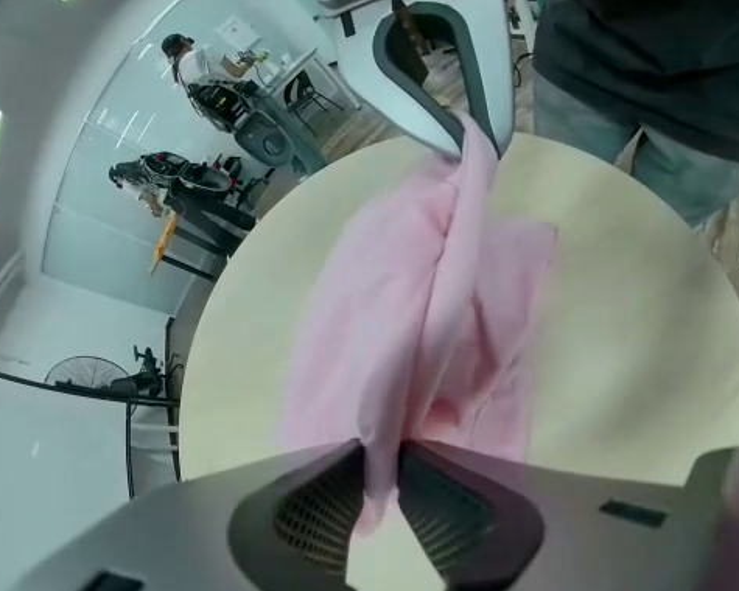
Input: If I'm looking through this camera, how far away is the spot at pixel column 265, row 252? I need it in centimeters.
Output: 44.2 centimeters.
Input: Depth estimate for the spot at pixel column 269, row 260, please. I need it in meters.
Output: 0.419 meters.
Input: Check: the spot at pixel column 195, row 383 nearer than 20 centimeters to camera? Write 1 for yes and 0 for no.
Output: 0
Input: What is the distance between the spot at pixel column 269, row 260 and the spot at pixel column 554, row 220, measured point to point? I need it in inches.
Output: 16.7 inches.
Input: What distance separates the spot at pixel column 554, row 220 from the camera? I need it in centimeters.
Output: 17.1 centimeters.
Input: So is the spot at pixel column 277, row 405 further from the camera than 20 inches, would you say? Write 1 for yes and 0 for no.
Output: 0
